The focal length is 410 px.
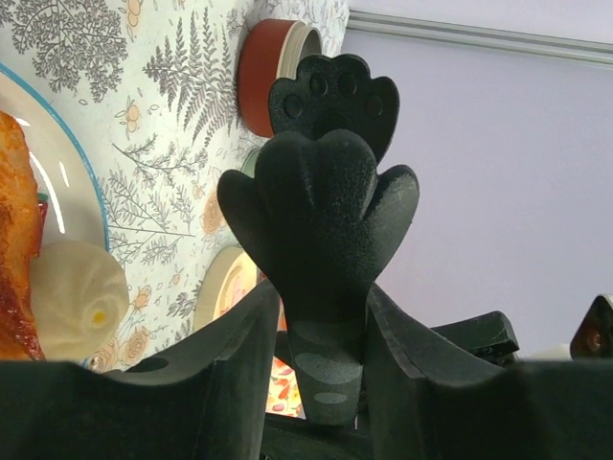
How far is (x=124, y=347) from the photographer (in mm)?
301

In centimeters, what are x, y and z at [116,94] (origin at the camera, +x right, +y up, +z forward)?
(-10.8, 7.7, 24.0)

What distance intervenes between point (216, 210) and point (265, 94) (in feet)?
0.389

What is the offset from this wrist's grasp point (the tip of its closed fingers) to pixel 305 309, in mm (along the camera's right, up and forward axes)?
(-5, -3, -29)

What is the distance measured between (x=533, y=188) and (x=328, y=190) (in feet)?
2.581

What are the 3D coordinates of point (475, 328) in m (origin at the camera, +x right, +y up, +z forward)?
(0.087, -0.050, 0.206)

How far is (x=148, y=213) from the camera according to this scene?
0.296 m

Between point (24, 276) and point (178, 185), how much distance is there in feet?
0.580

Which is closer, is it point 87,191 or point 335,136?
point 335,136

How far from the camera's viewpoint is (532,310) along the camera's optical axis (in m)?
0.731

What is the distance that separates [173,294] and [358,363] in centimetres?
25.6

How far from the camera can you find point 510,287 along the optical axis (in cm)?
74.2

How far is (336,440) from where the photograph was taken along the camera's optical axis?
0.536ft

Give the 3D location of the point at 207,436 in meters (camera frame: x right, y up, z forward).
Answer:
(-0.015, -0.031, 0.063)

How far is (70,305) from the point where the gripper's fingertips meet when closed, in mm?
110

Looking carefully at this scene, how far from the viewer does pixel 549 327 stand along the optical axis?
2.371ft

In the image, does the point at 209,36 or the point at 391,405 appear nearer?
the point at 391,405

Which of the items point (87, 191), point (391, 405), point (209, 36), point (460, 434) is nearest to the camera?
point (460, 434)

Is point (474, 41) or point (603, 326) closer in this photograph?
point (603, 326)

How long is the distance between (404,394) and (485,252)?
2.494ft

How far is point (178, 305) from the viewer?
36.8 cm

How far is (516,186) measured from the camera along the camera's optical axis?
0.762 m

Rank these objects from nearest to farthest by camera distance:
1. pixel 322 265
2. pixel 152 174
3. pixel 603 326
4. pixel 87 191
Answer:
pixel 322 265, pixel 603 326, pixel 87 191, pixel 152 174

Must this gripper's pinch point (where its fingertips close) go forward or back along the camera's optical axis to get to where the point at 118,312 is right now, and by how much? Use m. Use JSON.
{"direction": "forward", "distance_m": 0.054}

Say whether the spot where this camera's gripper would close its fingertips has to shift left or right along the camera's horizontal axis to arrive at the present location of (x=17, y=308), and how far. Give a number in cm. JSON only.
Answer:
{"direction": "left", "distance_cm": 10.8}

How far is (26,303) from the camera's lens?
0.511ft

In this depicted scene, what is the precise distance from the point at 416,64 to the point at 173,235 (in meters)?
0.681
